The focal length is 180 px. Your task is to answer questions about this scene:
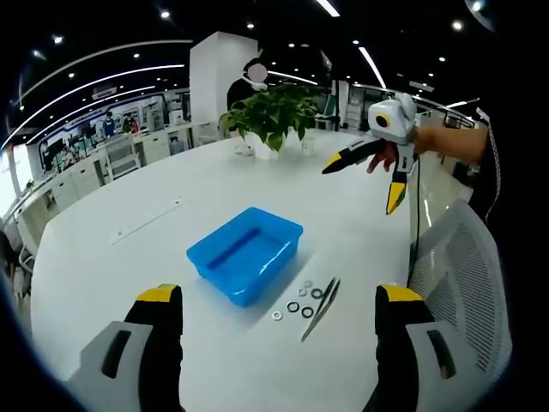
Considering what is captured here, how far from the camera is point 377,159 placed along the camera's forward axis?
12.00 inches

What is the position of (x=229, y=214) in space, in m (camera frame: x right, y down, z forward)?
(-0.117, 0.019, 0.431)

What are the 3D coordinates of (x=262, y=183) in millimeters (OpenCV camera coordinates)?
(-49, -75, 582)

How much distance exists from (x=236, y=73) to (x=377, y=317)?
12.441 ft

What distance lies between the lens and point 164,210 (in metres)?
0.437

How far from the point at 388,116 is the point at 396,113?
16mm

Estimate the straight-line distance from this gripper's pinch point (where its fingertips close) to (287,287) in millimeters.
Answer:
164

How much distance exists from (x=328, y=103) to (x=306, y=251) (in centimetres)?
173.9

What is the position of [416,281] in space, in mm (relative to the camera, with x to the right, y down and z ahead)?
(295, 158, 275)

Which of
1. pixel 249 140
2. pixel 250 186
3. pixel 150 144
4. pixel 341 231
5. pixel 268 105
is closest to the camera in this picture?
pixel 341 231

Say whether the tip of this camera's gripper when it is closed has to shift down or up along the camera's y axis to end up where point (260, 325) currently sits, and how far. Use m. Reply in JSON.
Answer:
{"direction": "down", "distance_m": 0.103}

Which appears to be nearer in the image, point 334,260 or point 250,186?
point 334,260

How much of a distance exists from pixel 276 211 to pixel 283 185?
144mm

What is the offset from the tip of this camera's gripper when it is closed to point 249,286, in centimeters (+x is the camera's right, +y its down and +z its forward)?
(-3.9, 4.1, 9.4)

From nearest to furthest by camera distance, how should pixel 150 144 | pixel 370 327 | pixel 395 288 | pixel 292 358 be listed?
pixel 395 288
pixel 292 358
pixel 370 327
pixel 150 144

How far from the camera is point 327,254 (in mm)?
323

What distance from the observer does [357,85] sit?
4942mm

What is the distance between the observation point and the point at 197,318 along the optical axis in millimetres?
206

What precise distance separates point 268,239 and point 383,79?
21.185ft

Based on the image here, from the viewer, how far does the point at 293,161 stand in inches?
30.46

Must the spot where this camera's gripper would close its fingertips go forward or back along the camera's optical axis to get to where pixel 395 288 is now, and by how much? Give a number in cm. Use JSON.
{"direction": "back", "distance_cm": 3.1}

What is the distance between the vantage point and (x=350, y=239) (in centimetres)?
35.7

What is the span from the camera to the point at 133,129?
2.994 meters

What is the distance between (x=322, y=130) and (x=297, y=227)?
5.455 feet

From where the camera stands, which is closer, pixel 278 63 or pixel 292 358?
pixel 292 358

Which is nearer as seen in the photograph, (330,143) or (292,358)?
(292,358)

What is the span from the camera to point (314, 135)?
1.385 meters
